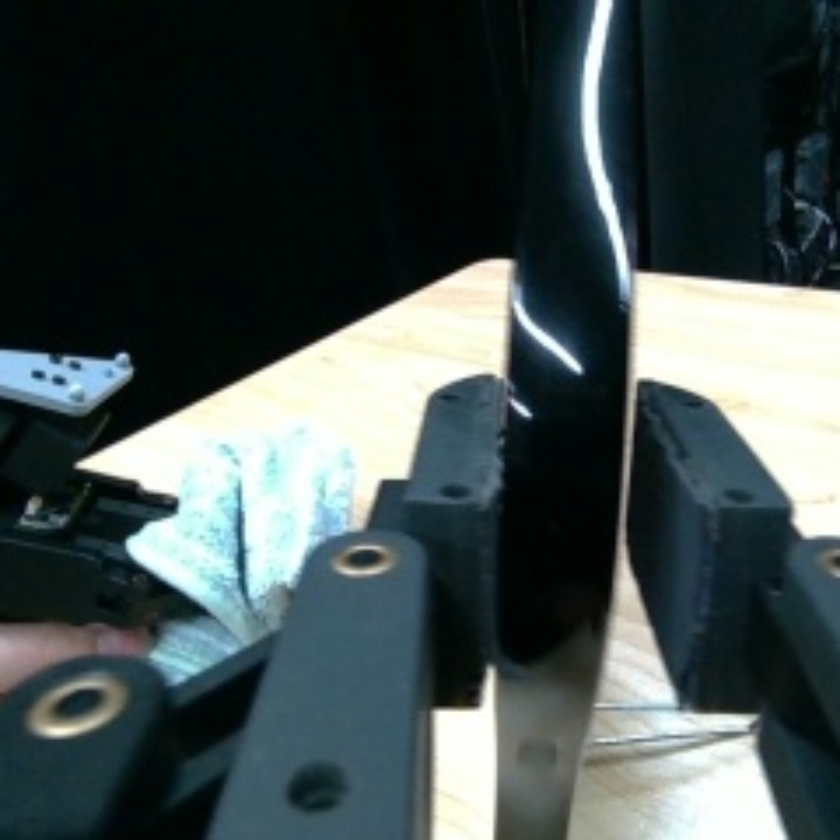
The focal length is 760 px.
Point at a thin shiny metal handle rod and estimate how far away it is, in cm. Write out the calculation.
Pixel: (568, 376)
Edges: (510, 415), (629, 421)
Apparent size = √((629 − 510)² + (421 − 415)²) = 119 px
True size ≈ 1.3 cm
Distance = focal length × true size ÷ apparent size = 760 × 1.3 ÷ 119 = 8.3 cm
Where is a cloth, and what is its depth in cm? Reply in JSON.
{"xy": [271, 481], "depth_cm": 29.9}
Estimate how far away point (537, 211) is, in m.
0.085
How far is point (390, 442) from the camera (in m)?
0.477
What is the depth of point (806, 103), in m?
1.751
